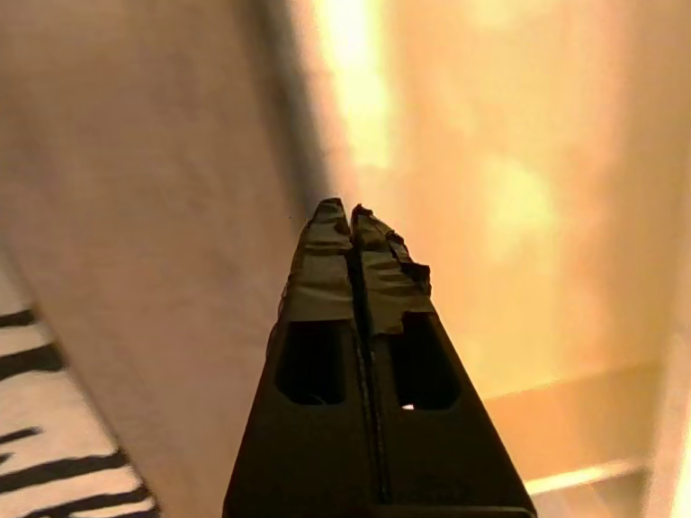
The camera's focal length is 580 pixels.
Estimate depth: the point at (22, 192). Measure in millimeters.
561 millimetres

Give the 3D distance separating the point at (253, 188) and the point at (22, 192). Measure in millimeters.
237 millimetres

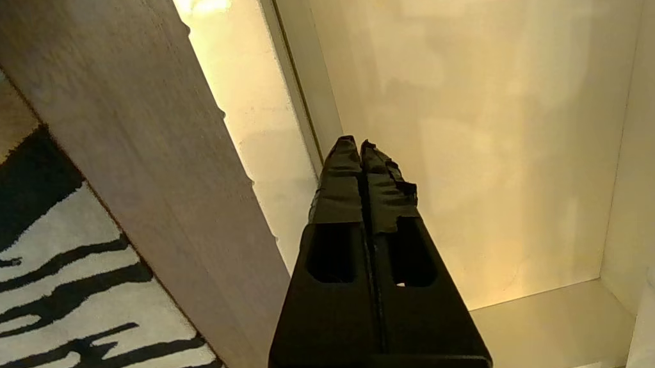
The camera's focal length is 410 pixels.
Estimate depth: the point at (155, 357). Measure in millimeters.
755 millimetres

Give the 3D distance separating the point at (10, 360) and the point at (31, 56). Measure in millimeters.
561 millimetres

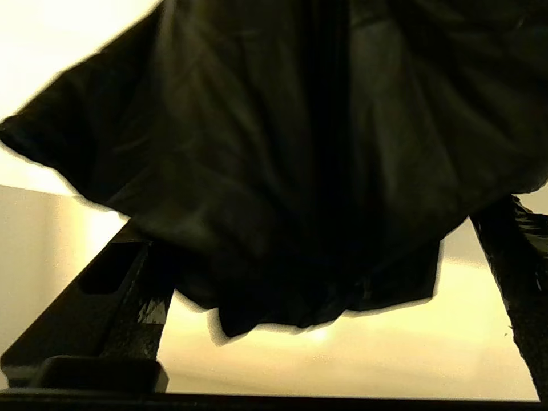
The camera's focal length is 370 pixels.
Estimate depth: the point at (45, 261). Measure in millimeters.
322 millimetres

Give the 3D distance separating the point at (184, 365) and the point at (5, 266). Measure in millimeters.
160 millimetres

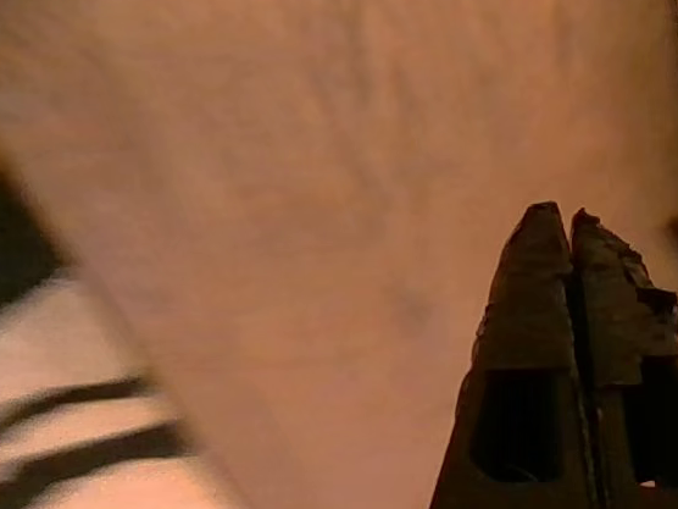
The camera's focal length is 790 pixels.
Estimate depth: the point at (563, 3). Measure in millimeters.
518 millimetres

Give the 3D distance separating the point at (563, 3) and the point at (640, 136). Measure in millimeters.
118 millimetres

